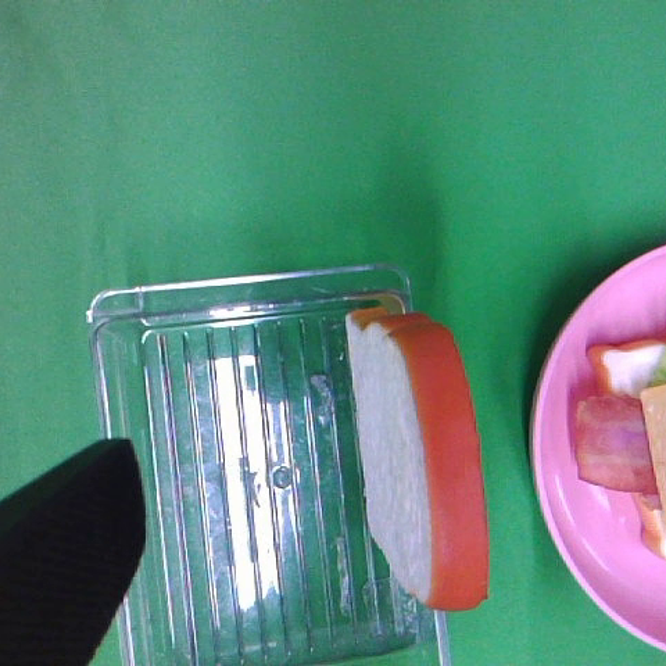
The breadth of the bacon strip near (612, 454) is about 3.5 cm.
Out of the pink plate and the bread slice near (418, 437), closest to the camera is the bread slice.
The bacon strip near (612, 454) is at a depth of 33.3 cm.
